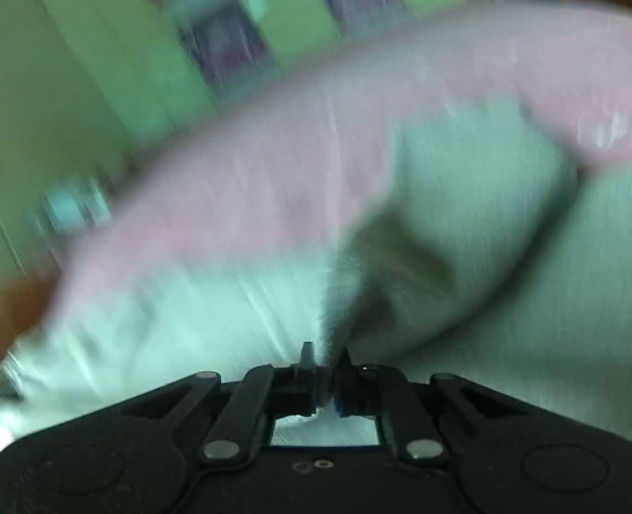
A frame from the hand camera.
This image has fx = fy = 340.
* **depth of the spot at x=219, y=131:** 74.1 centimeters.
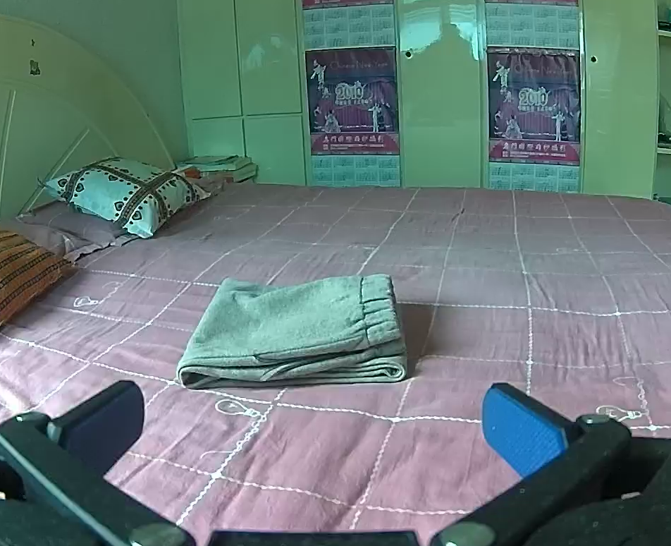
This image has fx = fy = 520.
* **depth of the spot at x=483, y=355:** 70.3 centimeters.
